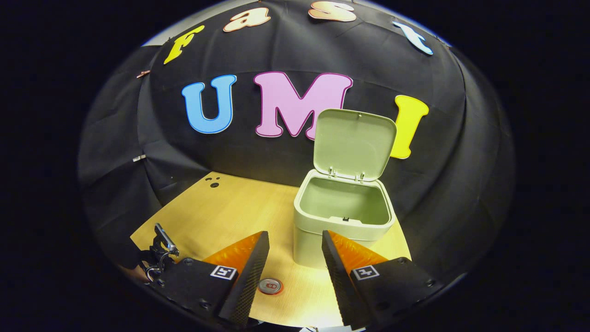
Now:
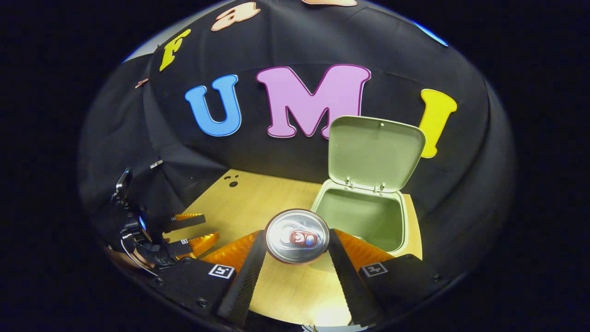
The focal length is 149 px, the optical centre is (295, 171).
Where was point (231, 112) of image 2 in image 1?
[224, 110]
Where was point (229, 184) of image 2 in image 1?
[210, 185]
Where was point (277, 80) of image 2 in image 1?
[272, 83]
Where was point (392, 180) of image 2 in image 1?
[371, 170]
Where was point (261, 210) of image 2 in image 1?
[242, 209]
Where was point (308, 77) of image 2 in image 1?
[299, 82]
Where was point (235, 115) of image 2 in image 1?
[227, 114]
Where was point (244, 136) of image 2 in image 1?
[232, 135]
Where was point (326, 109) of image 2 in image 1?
[312, 111]
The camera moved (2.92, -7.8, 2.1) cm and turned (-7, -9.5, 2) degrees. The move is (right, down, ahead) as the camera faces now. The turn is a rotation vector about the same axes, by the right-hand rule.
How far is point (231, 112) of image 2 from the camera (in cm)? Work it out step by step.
In image 1: (224, 110)
Lens distortion: too large to triangulate
Depth by eye ≈ 50.0 cm
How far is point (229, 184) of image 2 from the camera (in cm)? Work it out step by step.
In image 1: (210, 185)
Lens distortion: too large to triangulate
Depth by eye ≈ 79.1 cm
